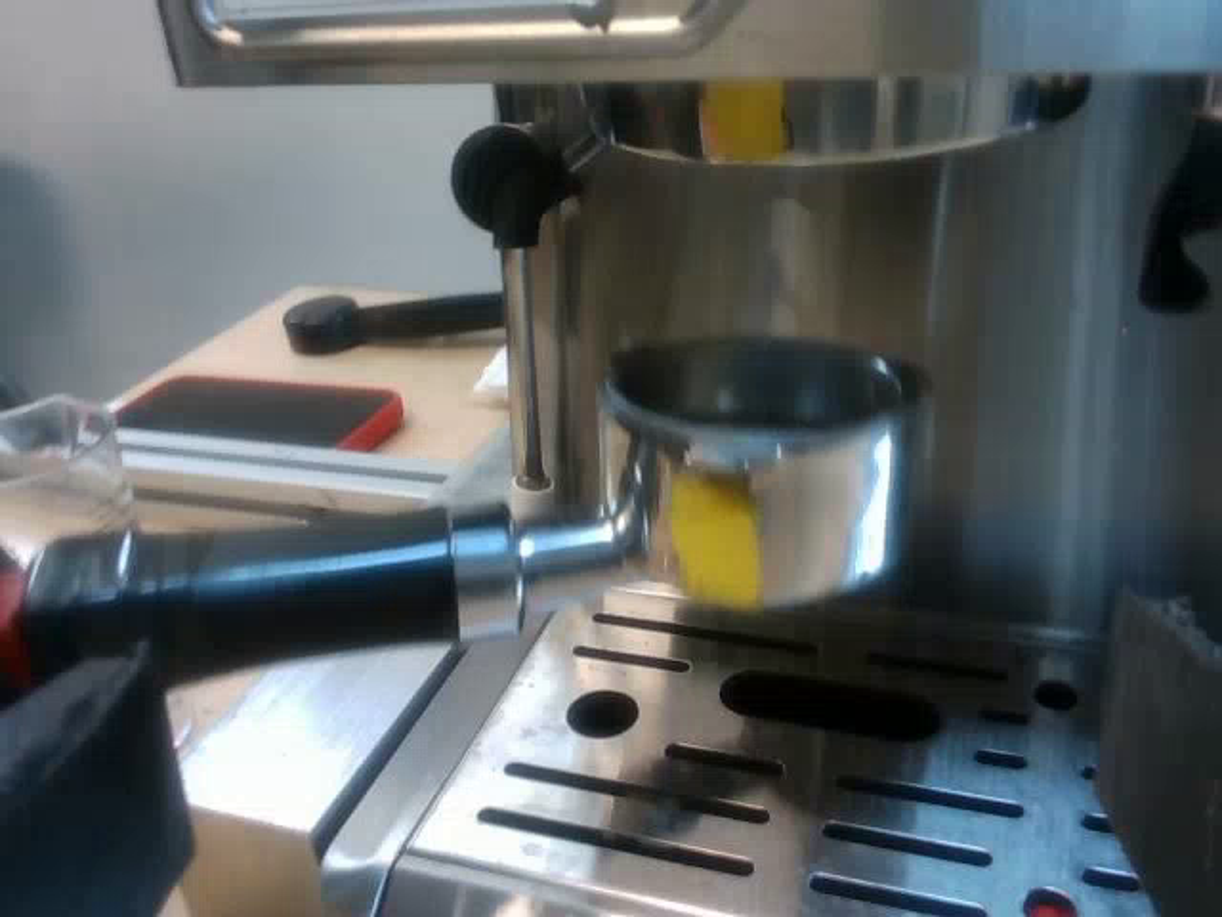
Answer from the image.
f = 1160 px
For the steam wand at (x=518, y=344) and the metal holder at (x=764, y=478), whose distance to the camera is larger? the steam wand
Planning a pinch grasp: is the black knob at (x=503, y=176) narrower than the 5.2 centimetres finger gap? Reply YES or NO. YES
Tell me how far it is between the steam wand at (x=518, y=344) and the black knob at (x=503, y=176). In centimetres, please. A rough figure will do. approximately 5 centimetres
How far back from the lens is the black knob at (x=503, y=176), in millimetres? approximately 298 millimetres
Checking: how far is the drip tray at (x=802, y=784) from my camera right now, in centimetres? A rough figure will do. approximately 28 centimetres
